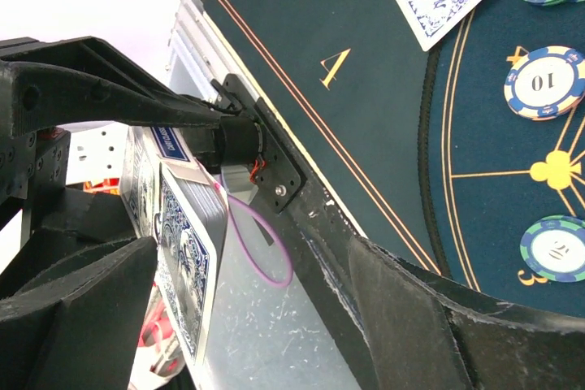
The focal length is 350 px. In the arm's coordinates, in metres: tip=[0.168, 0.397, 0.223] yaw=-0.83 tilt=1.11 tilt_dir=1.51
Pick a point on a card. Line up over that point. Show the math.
Card: pixel (432, 16)
Going straight down, the gripper lands at: (248, 262)
Error right in the picture: about -0.027 m (as if seen from straight overhead; perspective puts the point's pixel right of the landing spot)
Error up in the picture: about 0.150 m
Picture right, in the arm's axes = (cos(yaw), sin(yaw)) = (cos(-0.83), sin(-0.83)) = (0.675, -0.738)
Picture up, in the arm's axes = (-sin(yaw), cos(yaw)) = (0.738, 0.675)
Move = error right * picture right + error up * picture up = -0.027 * (0.675, -0.738) + 0.150 * (0.738, 0.675) = (0.092, 0.121) m
New position = tip + move = (0.168, 0.397) + (0.092, 0.121) = (0.260, 0.518) m
Distance to move = sqrt(0.092^2 + 0.121^2) = 0.152 m
Lined up before the move (within 0.02 m)? 0.152 >= 0.02, so no
